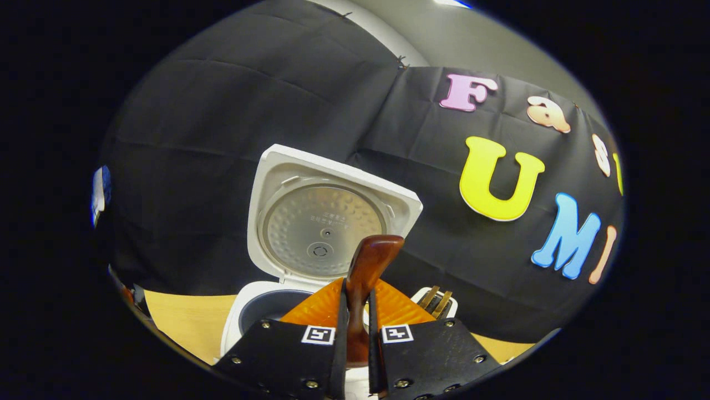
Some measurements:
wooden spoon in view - YES
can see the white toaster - NO
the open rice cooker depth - 25.0 cm
